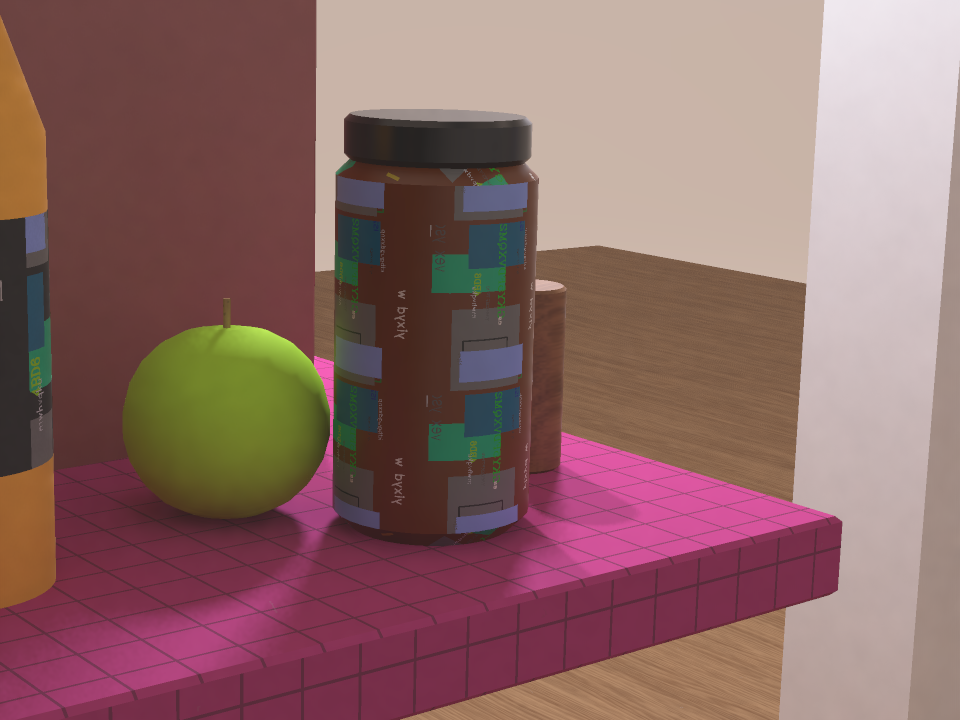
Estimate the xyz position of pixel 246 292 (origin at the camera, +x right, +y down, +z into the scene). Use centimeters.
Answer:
(-9.5, -2.7, 72.2)

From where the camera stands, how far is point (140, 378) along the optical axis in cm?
60.4

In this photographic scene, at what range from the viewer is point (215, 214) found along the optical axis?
27.77 inches

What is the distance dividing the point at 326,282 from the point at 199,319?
5.352 metres

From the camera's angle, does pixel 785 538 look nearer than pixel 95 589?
No

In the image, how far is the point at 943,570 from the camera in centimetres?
203.1

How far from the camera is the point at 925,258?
1949mm

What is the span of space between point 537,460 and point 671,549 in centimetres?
10.0

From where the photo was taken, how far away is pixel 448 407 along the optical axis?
0.581 meters

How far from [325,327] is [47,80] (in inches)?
181.25

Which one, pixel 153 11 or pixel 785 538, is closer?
pixel 785 538

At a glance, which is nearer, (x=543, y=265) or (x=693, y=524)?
(x=693, y=524)

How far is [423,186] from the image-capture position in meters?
0.566

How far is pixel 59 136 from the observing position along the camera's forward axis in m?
0.654

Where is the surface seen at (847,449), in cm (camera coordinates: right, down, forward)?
(42.5, 10.4, 206.4)

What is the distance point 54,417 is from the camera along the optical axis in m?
0.672

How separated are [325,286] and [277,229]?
17.233 feet
